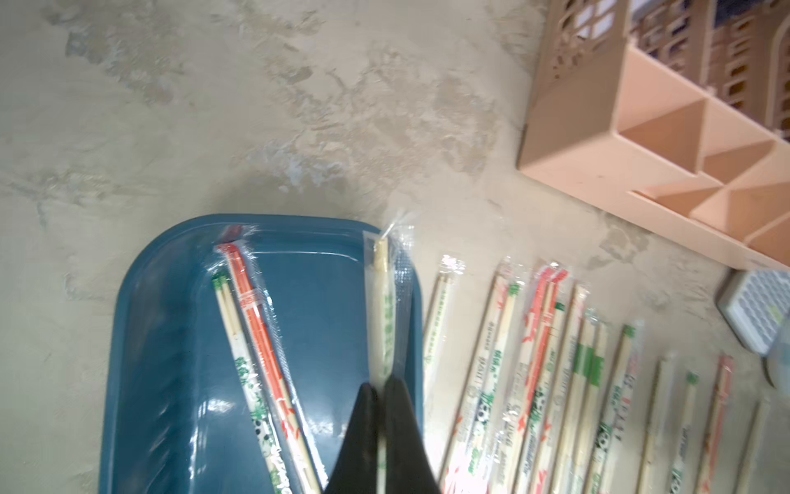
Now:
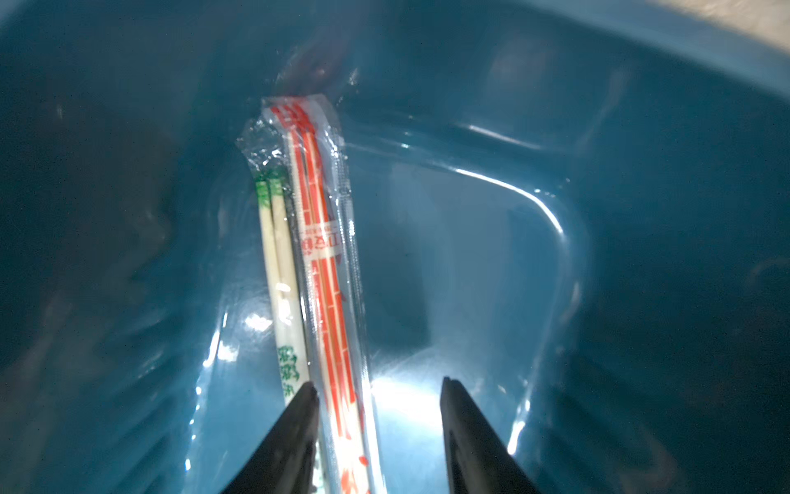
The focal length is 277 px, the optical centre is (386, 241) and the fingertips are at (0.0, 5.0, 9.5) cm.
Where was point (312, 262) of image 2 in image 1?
[247, 311]
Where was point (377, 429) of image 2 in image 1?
[295, 397]
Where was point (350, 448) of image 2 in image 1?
[283, 404]
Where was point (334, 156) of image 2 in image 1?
[250, 259]
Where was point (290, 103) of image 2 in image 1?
[226, 244]
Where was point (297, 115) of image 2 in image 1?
[229, 247]
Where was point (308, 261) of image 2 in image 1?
[244, 310]
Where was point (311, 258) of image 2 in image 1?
[246, 309]
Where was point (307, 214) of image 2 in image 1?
[241, 288]
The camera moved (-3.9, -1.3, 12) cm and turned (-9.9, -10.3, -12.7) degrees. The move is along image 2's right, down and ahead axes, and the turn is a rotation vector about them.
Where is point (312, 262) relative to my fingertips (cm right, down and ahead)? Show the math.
In image 1: (247, 311)
Lens distortion: small, but non-square pixels can throw off triangulation
Depth by eye ~ 9.8 cm
Right of the camera = (x - centre x) * depth / focal length = (312 - 386) * 9.8 / 277 = -2.6 cm
Down from the camera = (y - centre y) * depth / focal length = (262 - 241) * 9.8 / 277 = 0.7 cm
Offset = (right, down, depth) - fingertips = (-2.6, 0.7, 9.8) - (0.0, 5.0, 9.5) = (-2.6, -4.3, 0.3) cm
If I closed now, would that point be between the fingertips? no
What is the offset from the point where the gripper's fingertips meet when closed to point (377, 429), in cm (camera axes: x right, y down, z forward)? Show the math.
In image 1: (295, 397)
Lens distortion: small
With the camera's turn undone = (295, 397) rotated by (9.9, 10.3, 12.7) degrees = (329, 318)
Shift in y = 318 - 429 = -111 px
Pixels from centre = 318 - 241 = 77 px
Depth = (focal length * move down - pixels from centre * move ahead) / shift = (277 * (-1.3) - 77 * 12) / (-111) = (-360.1 - 924) / (-111) = -1284.1 / (-111) = 11.6 cm
Right of the camera ~ -0.4 cm
Down from the camera ~ 7.4 cm
Offset = (right, down, depth) - fingertips = (-0.4, 7.4, 11.6) - (0.0, 5.0, 9.5) = (-0.4, 2.4, 2.1) cm
If I closed now, would that point be between the fingertips? no
